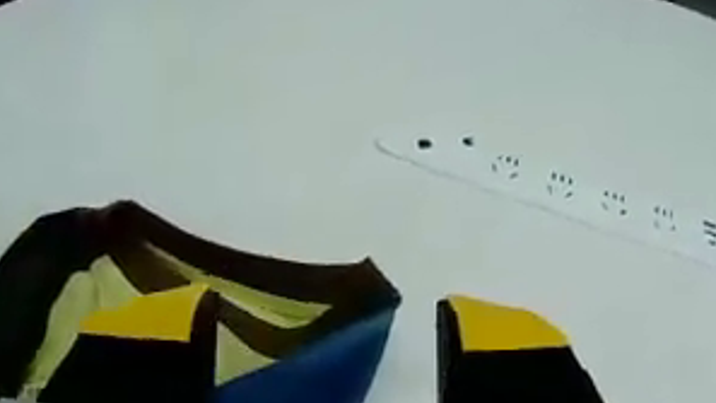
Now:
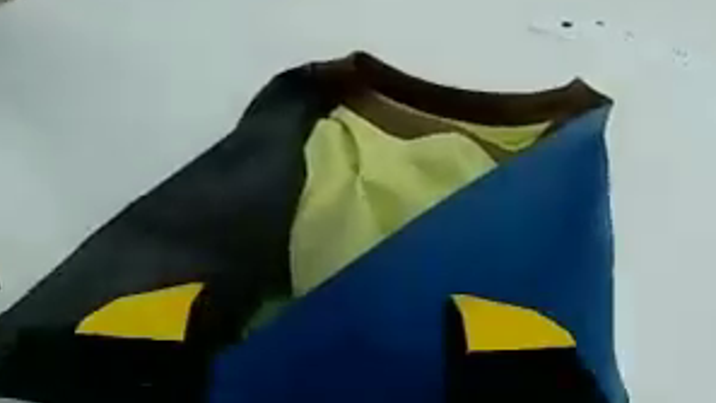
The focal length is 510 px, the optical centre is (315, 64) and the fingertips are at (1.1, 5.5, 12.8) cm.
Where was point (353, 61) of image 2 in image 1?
[112, 211]
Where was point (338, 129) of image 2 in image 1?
[90, 284]
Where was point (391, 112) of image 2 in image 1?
[154, 264]
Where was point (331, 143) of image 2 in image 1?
[77, 302]
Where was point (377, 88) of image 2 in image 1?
[147, 237]
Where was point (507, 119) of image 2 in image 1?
[288, 289]
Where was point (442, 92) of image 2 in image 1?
[218, 251]
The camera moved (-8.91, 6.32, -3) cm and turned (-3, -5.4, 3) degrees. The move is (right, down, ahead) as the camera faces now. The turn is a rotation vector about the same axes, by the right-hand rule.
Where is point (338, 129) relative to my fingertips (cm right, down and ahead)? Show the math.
Same point in image 1: (90, 284)
Lens distortion: too large to triangulate
Depth by eye ≈ 24.5 cm
Right of the camera = (x − centre x) × depth / focal length = (338 − 315) × 24.5 / 510 = 1.1 cm
Down from the camera = (y − centre y) × depth / focal length = (129 − 64) × 24.5 / 510 = 3.1 cm
Offset = (right, down, depth) − fingertips = (1.1, 3.1, 24.5) − (1.1, 5.5, 12.8) = (0.0, -2.4, 11.7) cm
Between the fingers? no
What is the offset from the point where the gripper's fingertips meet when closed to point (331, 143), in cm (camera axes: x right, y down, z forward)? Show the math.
Same point in image 1: (77, 302)
Lens distortion: too large to triangulate
Depth by eye ≈ 23.6 cm
Right of the camera = (x − centre x) × depth / focal length = (331 − 315) × 23.6 / 510 = 0.7 cm
Down from the camera = (y − centre y) × depth / focal length = (143 − 64) × 23.6 / 510 = 3.7 cm
Offset = (right, down, depth) − fingertips = (0.7, 3.7, 23.6) − (1.1, 5.5, 12.8) = (-0.4, -1.8, 10.8) cm
Between the fingers? no
